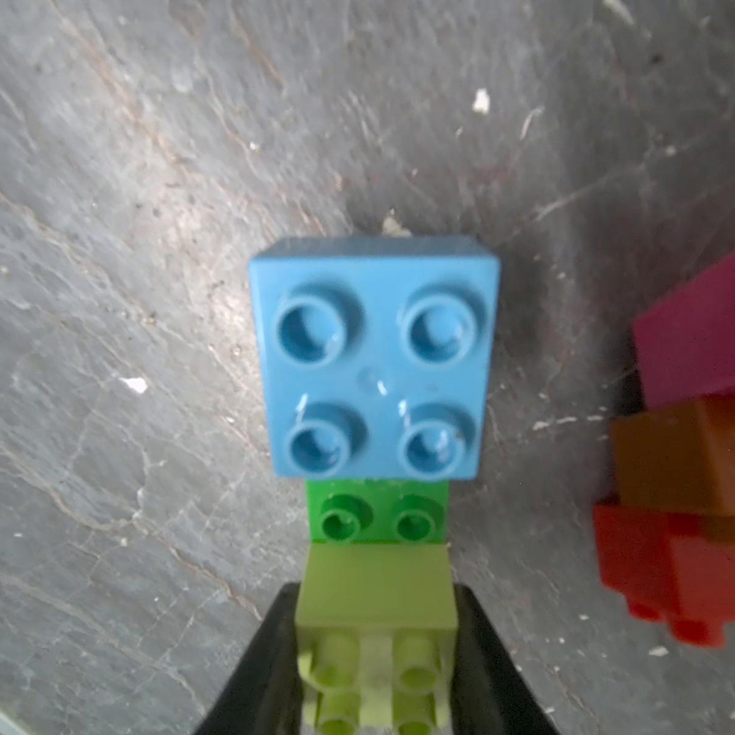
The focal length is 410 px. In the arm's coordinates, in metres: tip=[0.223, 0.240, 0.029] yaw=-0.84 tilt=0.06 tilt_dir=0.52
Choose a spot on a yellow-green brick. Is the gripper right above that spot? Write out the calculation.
Yellow-green brick: at (377, 588)
Where the gripper would land: (385, 603)
Gap right in the image ~ -0.002 m
Gap up in the image ~ 0.013 m
Image right, in the arm's axes = (cos(yaw), sin(yaw)) = (cos(-0.84), sin(-0.84)) = (0.667, -0.745)
Image up, in the arm's axes = (-sin(yaw), cos(yaw)) = (0.745, 0.667)
Move = gap right * image right + gap up * image up = -0.002 * (0.667, -0.745) + 0.013 * (0.745, 0.667) = (0.008, 0.010) m
Goal = tip + move = (0.223, 0.240) + (0.008, 0.010) = (0.231, 0.250) m
Distance to move = sqrt(0.008**2 + 0.010**2) = 0.013 m
Lined up (within 0.02 m)? 0.013 < 0.02, so yes
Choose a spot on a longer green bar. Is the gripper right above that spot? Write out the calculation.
Longer green bar: at (377, 514)
Where the gripper would land: (385, 603)
Gap right in the image ~ -0.002 m
Gap up in the image ~ 0.020 m
Image right, in the arm's axes = (cos(yaw), sin(yaw)) = (cos(-0.84), sin(-0.84)) = (0.667, -0.745)
Image up, in the arm's axes = (-sin(yaw), cos(yaw)) = (0.745, 0.667)
Move = gap right * image right + gap up * image up = -0.002 * (0.667, -0.745) + 0.020 * (0.745, 0.667) = (0.014, 0.015) m
Goal = tip + move = (0.223, 0.240) + (0.014, 0.015) = (0.237, 0.255) m
Distance to move = sqrt(0.014**2 + 0.015**2) = 0.021 m
Lined up (within 0.02 m)? 0.021 >= 0.02, so no
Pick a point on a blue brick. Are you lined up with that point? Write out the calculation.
Blue brick: at (375, 356)
Where the gripper would land: (385, 603)
Gap right in the image ~ -0.002 m
Gap up in the image ~ 0.064 m
Image right, in the arm's axes = (cos(yaw), sin(yaw)) = (cos(-0.84), sin(-0.84)) = (0.667, -0.745)
Image up, in the arm's axes = (-sin(yaw), cos(yaw)) = (0.745, 0.667)
Move = gap right * image right + gap up * image up = -0.002 * (0.667, -0.745) + 0.064 * (0.745, 0.667) = (0.046, 0.044) m
Goal = tip + move = (0.223, 0.240) + (0.046, 0.044) = (0.269, 0.284) m
Distance to move = sqrt(0.046**2 + 0.044**2) = 0.064 m
Lined up (within 0.02 m)? 0.064 >= 0.02, so no
